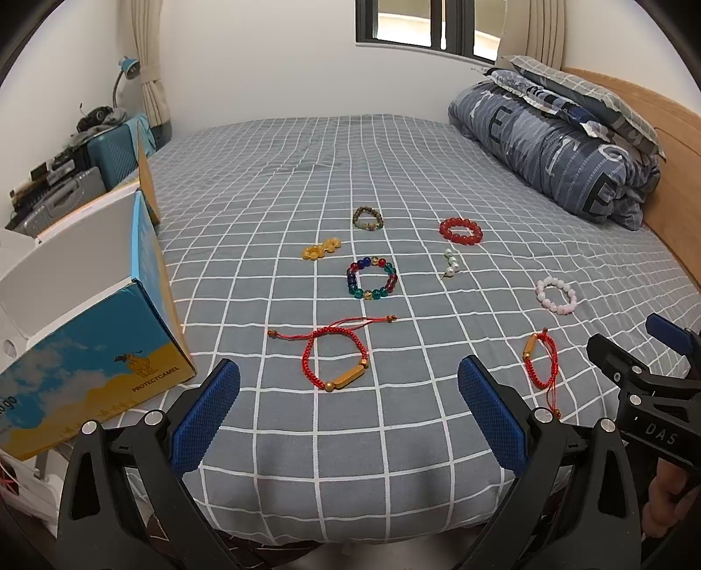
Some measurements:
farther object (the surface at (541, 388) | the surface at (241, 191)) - The surface at (241, 191)
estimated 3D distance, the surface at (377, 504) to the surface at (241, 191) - 24.1 in
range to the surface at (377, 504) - 5.5 in
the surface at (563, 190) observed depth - 21.2 in
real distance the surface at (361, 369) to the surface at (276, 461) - 4.0 in
